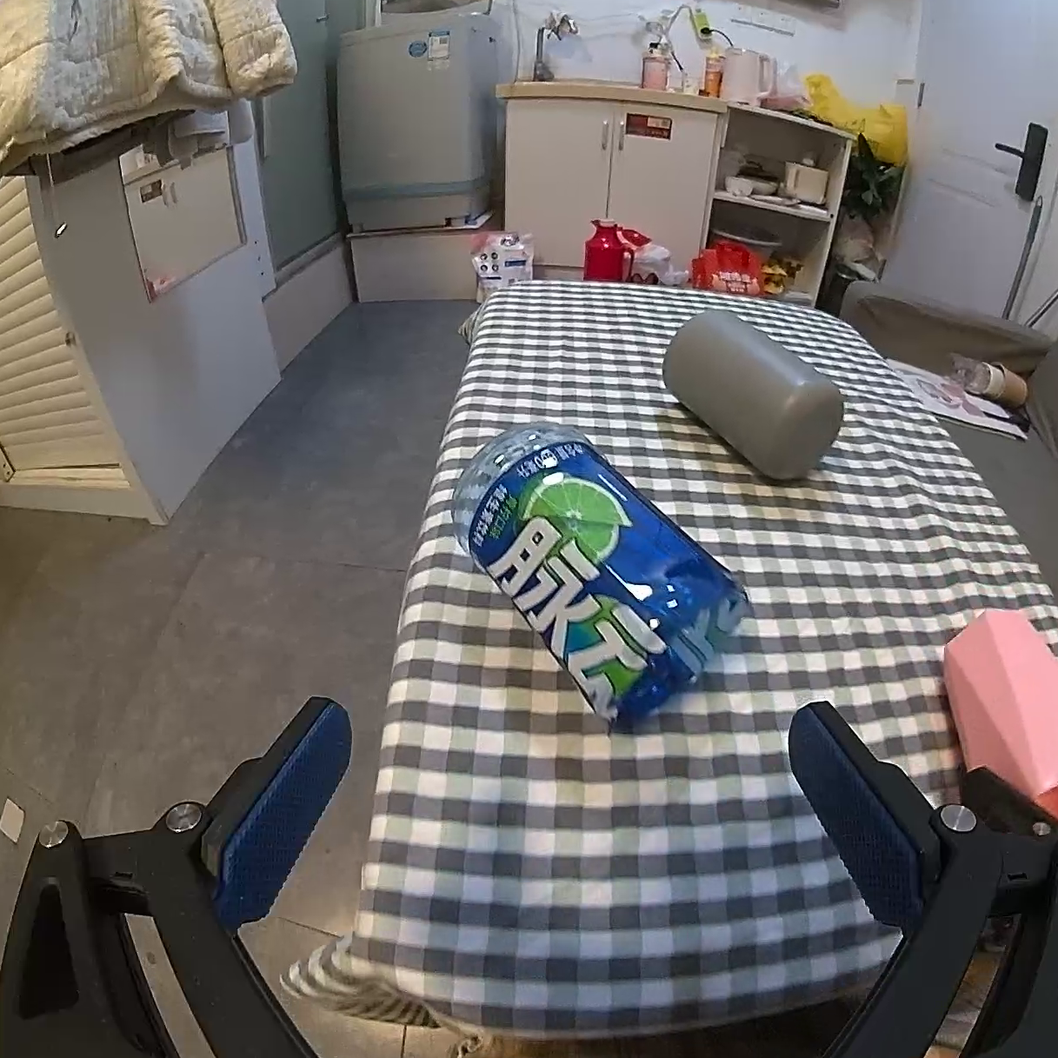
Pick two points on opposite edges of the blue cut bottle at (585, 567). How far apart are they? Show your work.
True size ≈ 6.1 cm
Edges: (524, 619), (657, 508)
Size in the image = √((657 - 524)² + (619 - 508)²) = 173 px
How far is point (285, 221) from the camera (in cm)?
123.9
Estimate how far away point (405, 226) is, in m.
1.558
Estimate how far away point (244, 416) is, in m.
1.215
